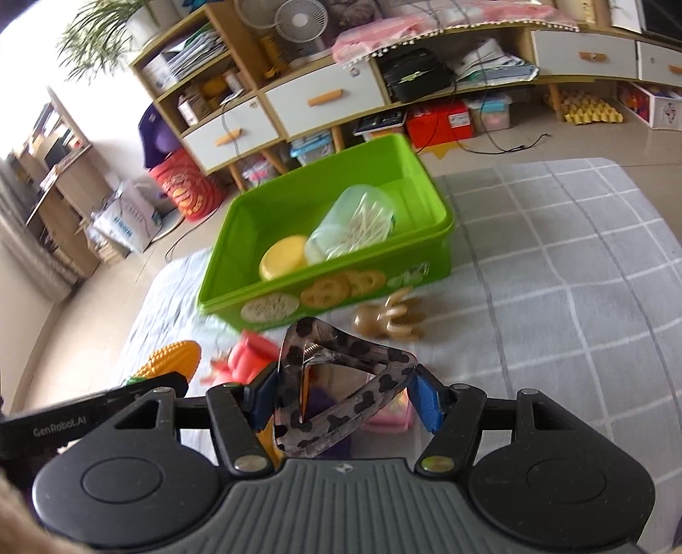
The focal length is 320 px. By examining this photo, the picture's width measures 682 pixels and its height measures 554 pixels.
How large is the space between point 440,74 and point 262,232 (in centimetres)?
78.3

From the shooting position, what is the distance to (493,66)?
27.88 inches

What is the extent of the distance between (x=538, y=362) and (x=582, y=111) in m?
1.209

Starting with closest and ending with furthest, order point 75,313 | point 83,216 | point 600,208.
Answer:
1. point 600,208
2. point 83,216
3. point 75,313

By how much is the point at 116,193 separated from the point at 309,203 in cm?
156.0

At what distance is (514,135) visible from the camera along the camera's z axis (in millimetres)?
873

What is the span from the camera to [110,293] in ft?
4.695

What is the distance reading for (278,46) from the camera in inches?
35.38

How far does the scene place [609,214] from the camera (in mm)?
239

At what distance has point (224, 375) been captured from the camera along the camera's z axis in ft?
0.824

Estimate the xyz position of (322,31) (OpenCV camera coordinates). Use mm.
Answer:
(-73, -905, 804)

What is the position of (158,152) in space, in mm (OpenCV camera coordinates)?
(-791, -615, 1093)

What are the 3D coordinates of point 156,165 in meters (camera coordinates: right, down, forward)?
(-0.823, -0.574, 1.139)

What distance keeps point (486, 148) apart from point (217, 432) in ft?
3.567

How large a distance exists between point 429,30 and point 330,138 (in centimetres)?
53.7

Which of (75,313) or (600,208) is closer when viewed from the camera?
(600,208)

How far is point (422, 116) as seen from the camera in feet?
3.000

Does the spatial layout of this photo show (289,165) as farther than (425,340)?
Yes

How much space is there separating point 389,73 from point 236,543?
1.053 m

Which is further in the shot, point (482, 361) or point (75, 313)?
point (75, 313)

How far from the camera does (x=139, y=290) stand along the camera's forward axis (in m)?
1.266

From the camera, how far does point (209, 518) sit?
3.9 cm

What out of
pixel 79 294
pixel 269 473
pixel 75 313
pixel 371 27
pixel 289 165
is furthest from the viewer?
pixel 79 294
